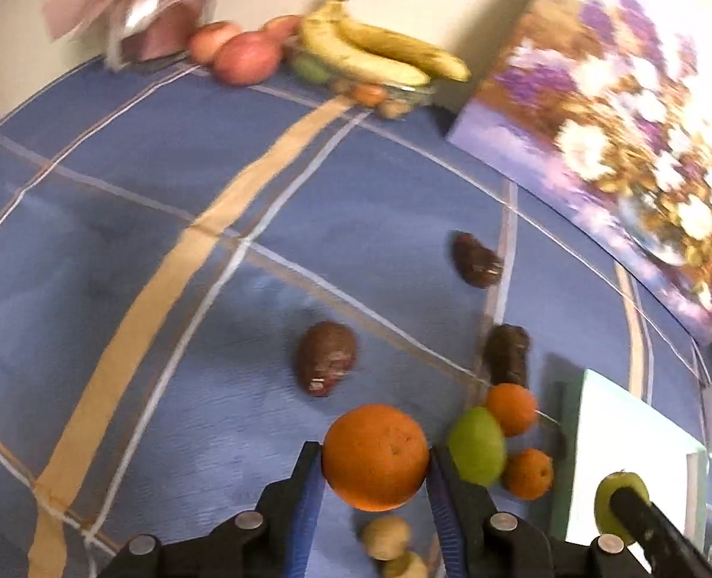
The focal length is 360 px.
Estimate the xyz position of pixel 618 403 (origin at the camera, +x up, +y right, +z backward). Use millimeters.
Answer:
(-95, 246, -261)

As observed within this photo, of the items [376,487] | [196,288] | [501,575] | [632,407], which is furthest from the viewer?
[632,407]

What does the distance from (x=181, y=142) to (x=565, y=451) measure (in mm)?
408

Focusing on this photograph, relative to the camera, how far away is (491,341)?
0.823 feet

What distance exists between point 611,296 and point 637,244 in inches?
4.52

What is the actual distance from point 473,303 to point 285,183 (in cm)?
17.9

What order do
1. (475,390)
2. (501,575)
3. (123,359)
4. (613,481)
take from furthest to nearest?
(475,390) > (123,359) > (613,481) > (501,575)

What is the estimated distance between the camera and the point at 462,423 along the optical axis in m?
0.197

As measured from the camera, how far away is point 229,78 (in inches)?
13.63

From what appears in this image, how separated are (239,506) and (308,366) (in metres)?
0.085

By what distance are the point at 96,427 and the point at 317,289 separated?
0.541ft

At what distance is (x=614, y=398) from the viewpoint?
0.259 meters

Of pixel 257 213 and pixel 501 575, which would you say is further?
pixel 257 213

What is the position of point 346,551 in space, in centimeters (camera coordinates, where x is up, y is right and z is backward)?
(-14.0, -0.6, -15.8)

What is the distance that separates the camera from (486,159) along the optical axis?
1.340ft

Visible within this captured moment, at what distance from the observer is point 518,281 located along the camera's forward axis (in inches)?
12.19

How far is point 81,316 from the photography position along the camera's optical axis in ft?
0.597

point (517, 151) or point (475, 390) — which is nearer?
point (475, 390)

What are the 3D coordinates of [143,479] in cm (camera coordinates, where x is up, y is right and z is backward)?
(-9.4, -11.5, -14.8)

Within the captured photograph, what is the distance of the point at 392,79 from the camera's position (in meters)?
0.359

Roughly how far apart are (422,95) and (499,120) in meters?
0.094

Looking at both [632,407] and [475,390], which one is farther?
[632,407]

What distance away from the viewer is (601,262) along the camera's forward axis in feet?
1.287
